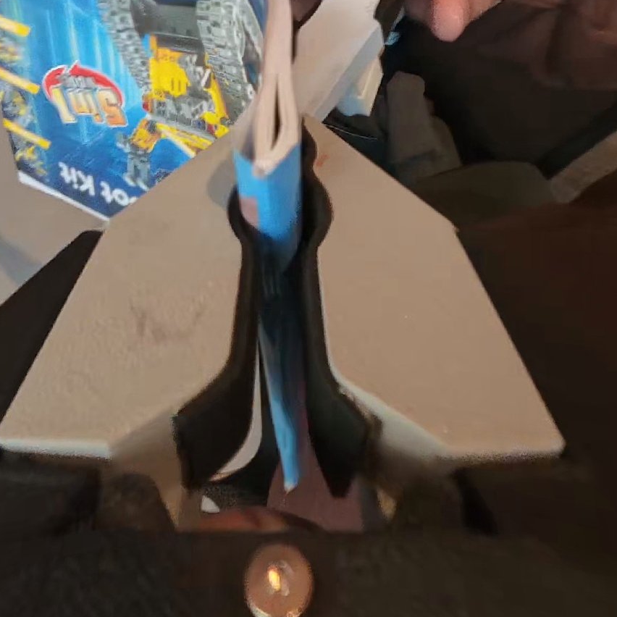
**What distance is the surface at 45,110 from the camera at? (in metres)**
Around 0.191 metres.

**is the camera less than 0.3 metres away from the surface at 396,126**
No.

